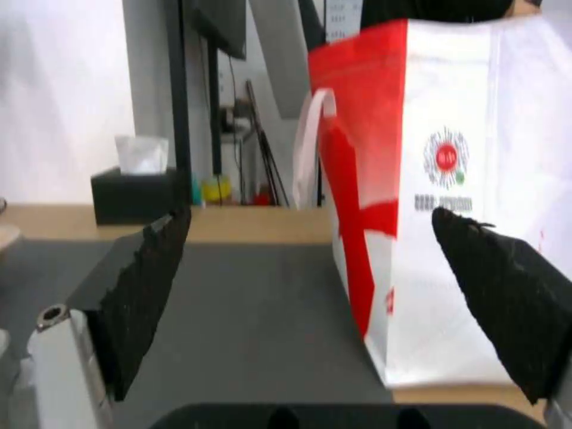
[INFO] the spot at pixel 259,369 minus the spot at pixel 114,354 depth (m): 0.265
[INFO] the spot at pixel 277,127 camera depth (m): 2.913
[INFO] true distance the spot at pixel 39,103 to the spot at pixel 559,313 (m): 1.066
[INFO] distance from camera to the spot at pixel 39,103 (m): 0.791
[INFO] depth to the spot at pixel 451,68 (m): 0.253
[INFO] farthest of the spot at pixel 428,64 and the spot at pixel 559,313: spot at pixel 428,64
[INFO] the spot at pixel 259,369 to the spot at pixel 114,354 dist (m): 0.287
